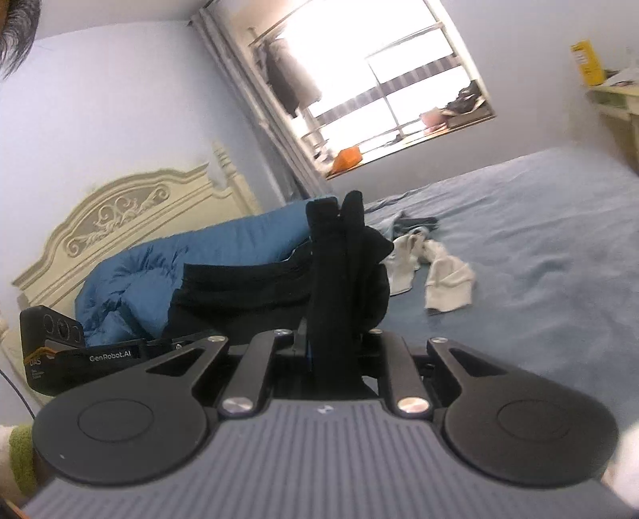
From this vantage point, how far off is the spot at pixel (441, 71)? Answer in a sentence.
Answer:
The scene depth at the spot at pixel (441, 71) is 2.08 metres.
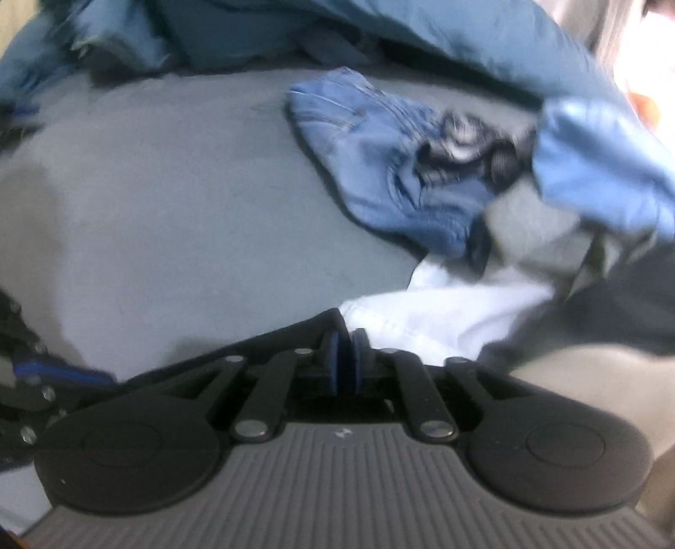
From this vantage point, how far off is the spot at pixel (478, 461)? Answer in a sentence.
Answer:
The scene depth at the spot at pixel (478, 461) is 0.05 metres.
